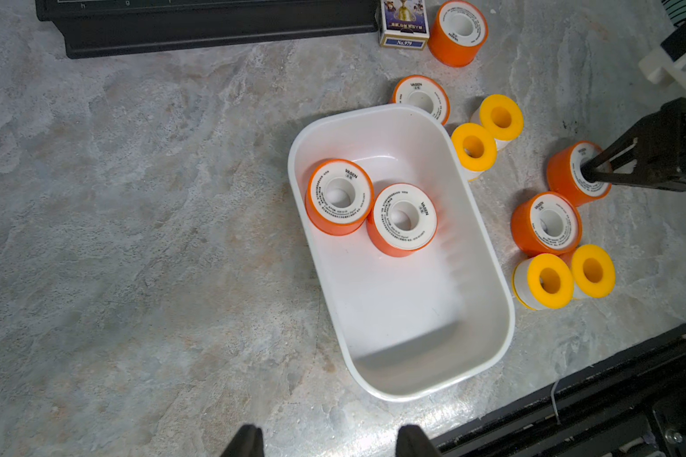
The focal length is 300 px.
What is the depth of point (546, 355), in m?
0.33
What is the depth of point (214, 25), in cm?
32.8
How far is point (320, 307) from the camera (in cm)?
30.5
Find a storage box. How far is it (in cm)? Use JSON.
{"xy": [397, 315], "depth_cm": 31.3}
